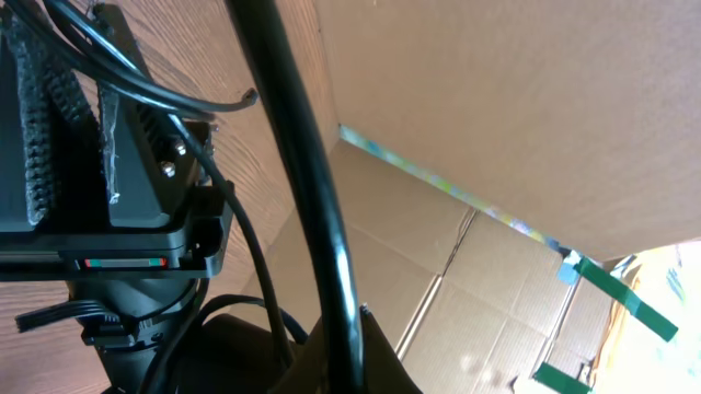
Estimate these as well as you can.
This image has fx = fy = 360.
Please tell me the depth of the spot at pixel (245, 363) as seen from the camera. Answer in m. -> 0.182 meters.
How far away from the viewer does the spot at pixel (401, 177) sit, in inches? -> 39.8 inches.
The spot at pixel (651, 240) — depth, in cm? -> 66.2 centimeters.
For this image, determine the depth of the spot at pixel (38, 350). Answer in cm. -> 42.1 centimeters.
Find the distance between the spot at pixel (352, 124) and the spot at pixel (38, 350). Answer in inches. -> 30.0 inches.
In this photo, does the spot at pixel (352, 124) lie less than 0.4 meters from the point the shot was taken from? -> No.
